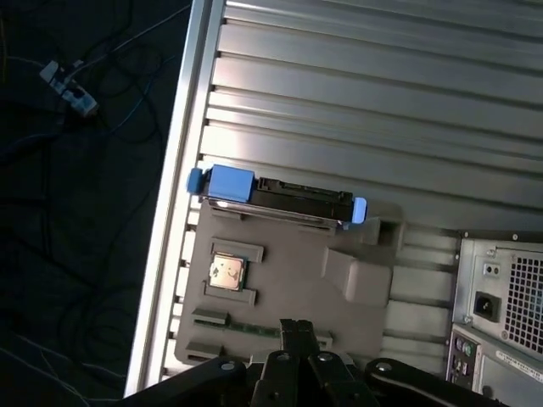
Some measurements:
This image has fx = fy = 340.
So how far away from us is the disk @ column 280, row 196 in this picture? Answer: It's roughly 21.7 centimeters from the lens.
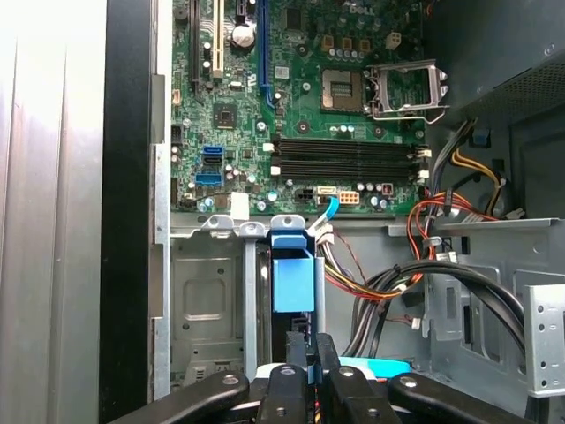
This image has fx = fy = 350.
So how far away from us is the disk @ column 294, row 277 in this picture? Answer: It's roughly 17.4 centimeters from the lens.
